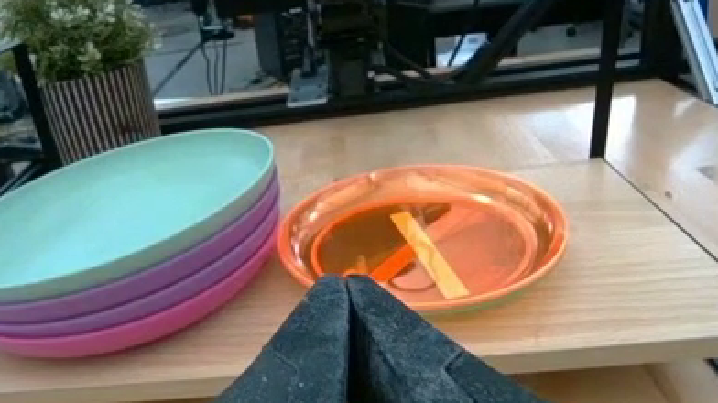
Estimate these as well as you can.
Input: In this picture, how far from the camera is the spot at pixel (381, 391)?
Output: roughly 3.1 inches
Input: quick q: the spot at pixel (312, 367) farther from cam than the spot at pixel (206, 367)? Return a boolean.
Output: false
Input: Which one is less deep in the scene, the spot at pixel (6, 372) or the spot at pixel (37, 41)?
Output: the spot at pixel (6, 372)
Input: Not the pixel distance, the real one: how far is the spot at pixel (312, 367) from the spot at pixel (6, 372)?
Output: roughly 10.8 inches
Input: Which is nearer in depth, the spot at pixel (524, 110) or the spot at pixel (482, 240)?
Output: the spot at pixel (482, 240)
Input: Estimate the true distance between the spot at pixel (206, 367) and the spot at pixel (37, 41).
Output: roughly 17.7 inches
